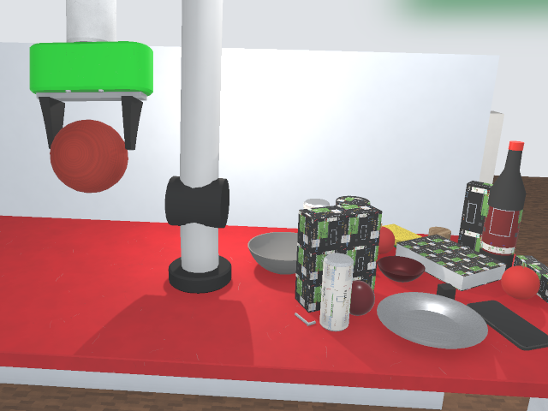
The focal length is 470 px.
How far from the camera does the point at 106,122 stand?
59.08 inches

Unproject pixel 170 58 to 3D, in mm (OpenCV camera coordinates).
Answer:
(-317, -451, 1430)

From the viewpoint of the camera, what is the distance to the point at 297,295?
936mm

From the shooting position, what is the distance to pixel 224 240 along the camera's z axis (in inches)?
48.96

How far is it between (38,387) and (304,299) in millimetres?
1436

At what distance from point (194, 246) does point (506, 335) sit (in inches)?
23.95

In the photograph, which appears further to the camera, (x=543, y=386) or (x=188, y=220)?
(x=188, y=220)

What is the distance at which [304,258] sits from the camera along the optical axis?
89.0cm

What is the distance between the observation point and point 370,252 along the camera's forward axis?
917 millimetres

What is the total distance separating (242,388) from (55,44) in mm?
1577

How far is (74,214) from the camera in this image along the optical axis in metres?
1.604

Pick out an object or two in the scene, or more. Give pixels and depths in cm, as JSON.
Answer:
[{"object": "bowl", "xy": [401, 268], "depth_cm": 108.5}, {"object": "can", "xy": [336, 291], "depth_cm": 81.1}, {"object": "phone", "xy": [510, 325], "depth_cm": 85.8}, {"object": "box", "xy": [333, 237], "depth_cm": 87.0}]

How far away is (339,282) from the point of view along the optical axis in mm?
805

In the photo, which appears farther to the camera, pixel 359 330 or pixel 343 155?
pixel 343 155

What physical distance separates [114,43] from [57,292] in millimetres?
660

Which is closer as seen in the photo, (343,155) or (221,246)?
(221,246)

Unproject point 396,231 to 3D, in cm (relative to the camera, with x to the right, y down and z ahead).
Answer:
(33.1, 7.1, 126.3)

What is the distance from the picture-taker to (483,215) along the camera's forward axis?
117.6 centimetres
